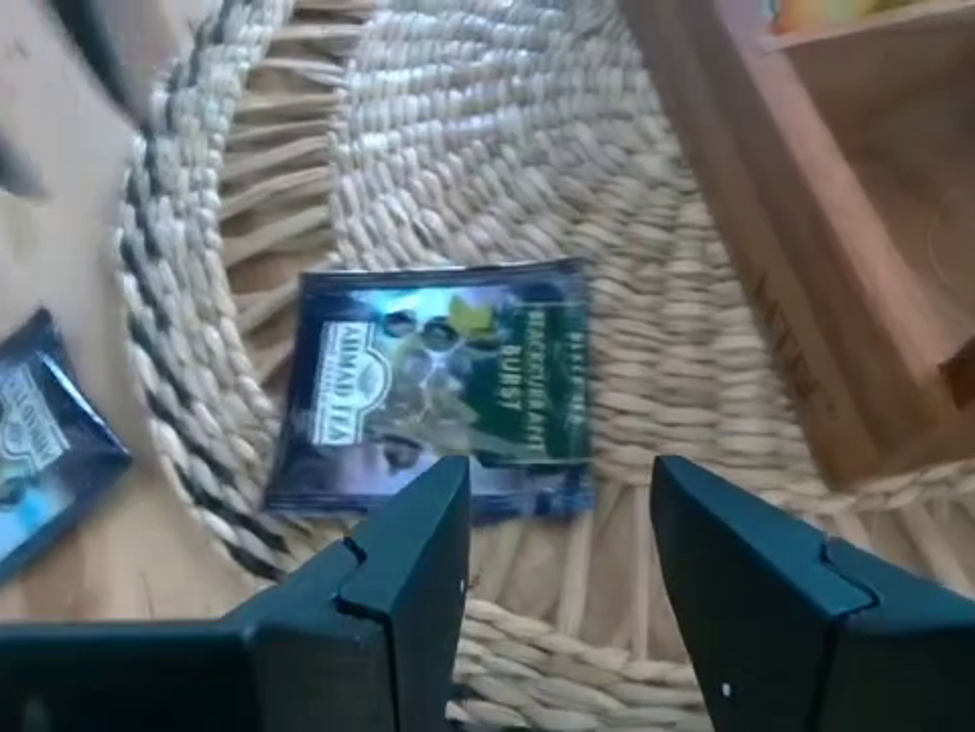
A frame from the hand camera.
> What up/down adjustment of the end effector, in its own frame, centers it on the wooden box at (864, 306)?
26 millimetres up
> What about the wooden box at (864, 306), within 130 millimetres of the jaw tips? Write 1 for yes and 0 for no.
1
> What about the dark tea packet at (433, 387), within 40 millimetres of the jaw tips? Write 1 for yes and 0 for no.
0
